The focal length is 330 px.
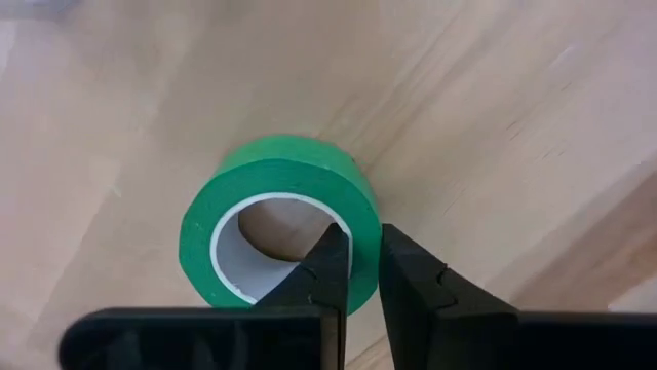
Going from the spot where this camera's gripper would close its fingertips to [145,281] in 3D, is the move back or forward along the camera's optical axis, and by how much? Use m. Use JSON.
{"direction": "forward", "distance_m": 0.024}

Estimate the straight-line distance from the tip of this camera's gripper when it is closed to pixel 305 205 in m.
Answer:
0.023

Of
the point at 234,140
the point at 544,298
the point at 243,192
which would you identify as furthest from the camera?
the point at 544,298

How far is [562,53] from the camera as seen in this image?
93mm

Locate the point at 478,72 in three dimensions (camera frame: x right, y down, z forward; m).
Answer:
(0.043, -0.033, 0.096)

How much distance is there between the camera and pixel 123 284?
0.135 meters

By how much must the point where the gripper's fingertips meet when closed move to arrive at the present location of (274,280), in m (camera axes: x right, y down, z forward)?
(-0.029, 0.012, 0.001)

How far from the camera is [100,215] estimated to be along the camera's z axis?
12.2 centimetres

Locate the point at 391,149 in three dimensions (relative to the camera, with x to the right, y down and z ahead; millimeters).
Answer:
(20, -12, 107)

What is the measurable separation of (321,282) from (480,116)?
2.82 inches

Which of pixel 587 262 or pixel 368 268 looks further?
pixel 587 262

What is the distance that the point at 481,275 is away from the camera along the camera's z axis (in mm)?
125

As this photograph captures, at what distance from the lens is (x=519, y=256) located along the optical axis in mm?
121

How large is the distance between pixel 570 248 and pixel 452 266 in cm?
4.2

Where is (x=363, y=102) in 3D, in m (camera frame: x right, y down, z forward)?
(0.010, -0.026, 0.101)

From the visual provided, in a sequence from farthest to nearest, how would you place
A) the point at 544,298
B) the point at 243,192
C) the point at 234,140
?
the point at 544,298
the point at 234,140
the point at 243,192

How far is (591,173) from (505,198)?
0.090ft

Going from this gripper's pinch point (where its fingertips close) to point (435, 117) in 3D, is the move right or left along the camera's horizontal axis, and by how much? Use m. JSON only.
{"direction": "right", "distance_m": 0.022}

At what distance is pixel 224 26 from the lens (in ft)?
0.308

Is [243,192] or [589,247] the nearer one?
[243,192]

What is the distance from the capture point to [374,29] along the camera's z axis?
0.304 feet

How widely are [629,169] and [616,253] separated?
33mm

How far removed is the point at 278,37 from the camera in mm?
95

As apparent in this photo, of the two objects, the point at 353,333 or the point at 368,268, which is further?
the point at 353,333

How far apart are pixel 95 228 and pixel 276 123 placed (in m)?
0.082

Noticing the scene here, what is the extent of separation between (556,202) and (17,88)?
0.589ft

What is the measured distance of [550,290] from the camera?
126mm
